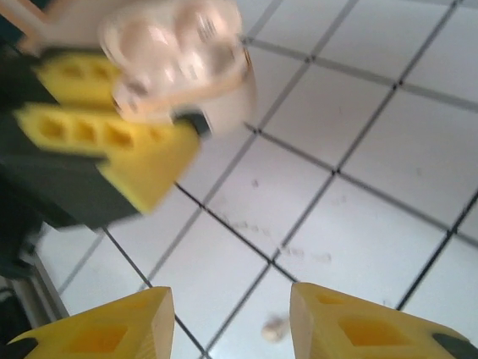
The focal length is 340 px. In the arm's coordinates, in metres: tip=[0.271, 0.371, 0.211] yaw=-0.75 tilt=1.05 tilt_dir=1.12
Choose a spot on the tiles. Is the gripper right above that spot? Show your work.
Tiles: at (359, 243)
Where the gripper would land: (352, 341)
Gap right in the picture ≈ 0.019 m
Gap up in the picture ≈ 0.070 m
Picture right, in the arm's axes = (cos(yaw), sin(yaw)) = (cos(-0.75), sin(-0.75)) = (0.732, -0.682)
Picture up, in the arm's axes = (-sin(yaw), cos(yaw)) = (0.682, 0.732)
Move = gap right × picture right + gap up × picture up = 0.019 × (0.732, -0.682) + 0.070 × (0.682, 0.732) = (0.062, 0.038) m
Target = tip + move = (0.271, 0.371) + (0.062, 0.038) = (0.333, 0.409) m
Distance to move = √(0.062² + 0.038²) = 0.073 m
Lined up (within 0.02 m)? 0.073 ≥ 0.02, so no
